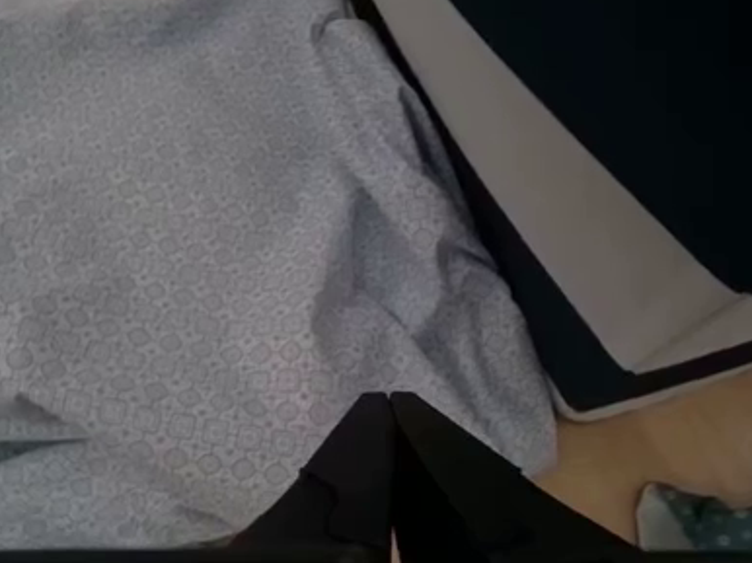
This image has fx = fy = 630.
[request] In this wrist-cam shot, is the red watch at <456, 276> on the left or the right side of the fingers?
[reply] Red watch not found
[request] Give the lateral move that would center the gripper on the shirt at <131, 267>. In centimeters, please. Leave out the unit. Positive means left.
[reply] +8.4
